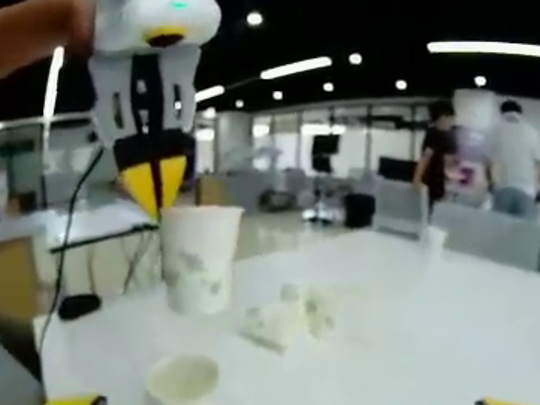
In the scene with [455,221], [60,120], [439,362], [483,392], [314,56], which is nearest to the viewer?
[483,392]

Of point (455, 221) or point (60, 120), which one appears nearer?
point (455, 221)

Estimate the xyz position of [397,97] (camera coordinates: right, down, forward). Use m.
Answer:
(2.337, -2.076, 5.453)

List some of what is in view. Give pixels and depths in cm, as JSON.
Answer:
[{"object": "white table", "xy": [391, 393], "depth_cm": 32.8}]

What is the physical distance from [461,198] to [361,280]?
2.578 metres

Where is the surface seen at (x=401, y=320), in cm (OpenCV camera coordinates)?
(24.7, 21.4, 52.3)

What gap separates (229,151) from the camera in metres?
6.258

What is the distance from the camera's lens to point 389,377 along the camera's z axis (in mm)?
362

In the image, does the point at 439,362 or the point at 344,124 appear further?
the point at 344,124

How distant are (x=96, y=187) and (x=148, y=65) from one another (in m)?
6.108

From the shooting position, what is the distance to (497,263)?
2.880 ft

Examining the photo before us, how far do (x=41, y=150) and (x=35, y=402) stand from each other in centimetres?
659.7

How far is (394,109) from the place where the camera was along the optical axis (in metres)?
5.555

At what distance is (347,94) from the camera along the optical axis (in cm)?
585.8

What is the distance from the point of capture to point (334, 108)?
5.974 m

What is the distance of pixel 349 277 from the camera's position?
0.754 m

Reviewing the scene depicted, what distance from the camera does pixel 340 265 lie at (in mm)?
847

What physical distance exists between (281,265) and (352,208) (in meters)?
4.171
